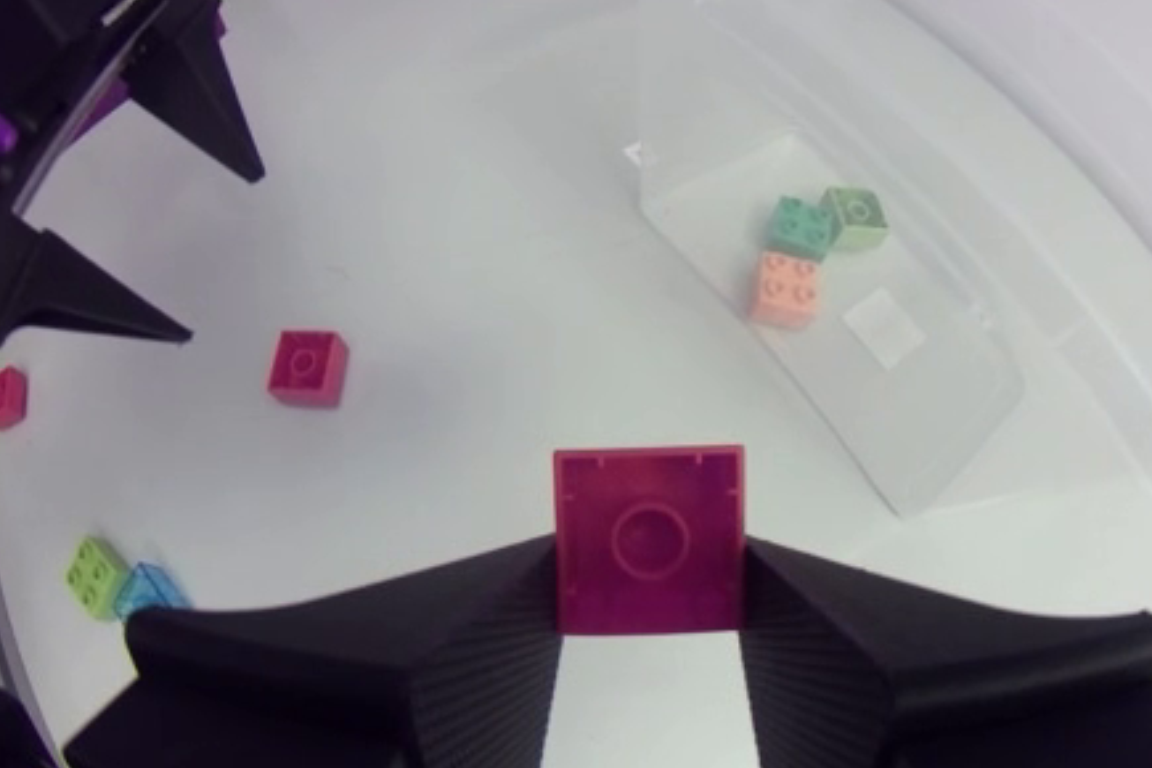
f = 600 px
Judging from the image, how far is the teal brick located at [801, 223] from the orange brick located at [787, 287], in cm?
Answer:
Around 4.5 centimeters
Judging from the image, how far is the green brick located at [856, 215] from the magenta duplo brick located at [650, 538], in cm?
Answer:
Around 27.9 centimeters
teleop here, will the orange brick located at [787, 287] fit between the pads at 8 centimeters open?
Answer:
Yes
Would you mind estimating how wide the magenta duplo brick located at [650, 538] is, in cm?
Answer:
Around 3.1 centimeters
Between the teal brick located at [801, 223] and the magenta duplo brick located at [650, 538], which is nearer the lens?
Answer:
The magenta duplo brick
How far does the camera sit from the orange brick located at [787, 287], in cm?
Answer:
Around 29.4 centimeters
